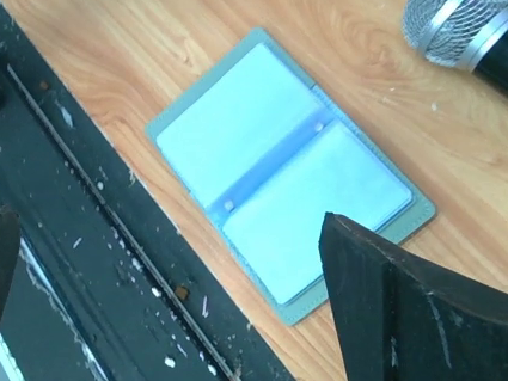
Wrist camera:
the black microphone lateral offset relative to the gripper = Right by 14.0 cm
forward reach from fingertips to the black microphone = 12.1 cm
